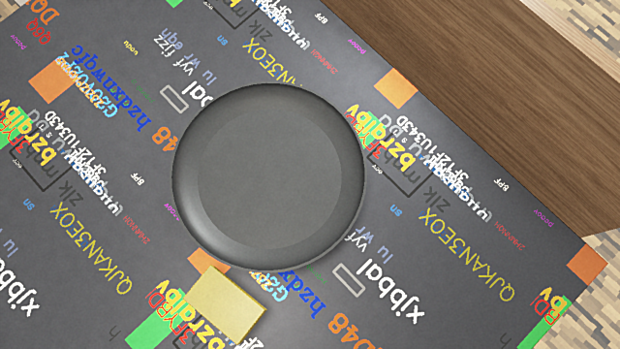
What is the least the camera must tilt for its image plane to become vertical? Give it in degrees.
76 deg
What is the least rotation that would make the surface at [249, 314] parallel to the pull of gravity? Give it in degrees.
90 deg
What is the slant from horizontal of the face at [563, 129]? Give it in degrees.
90 deg
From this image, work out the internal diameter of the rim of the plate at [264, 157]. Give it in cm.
26.4 centimetres
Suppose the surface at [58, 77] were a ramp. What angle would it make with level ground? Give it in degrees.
0 deg
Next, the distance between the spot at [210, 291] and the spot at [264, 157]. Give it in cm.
19.9 centimetres
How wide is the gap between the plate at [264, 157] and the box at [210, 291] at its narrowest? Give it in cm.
0.9 centimetres
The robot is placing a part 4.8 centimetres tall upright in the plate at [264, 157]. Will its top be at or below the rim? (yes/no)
no
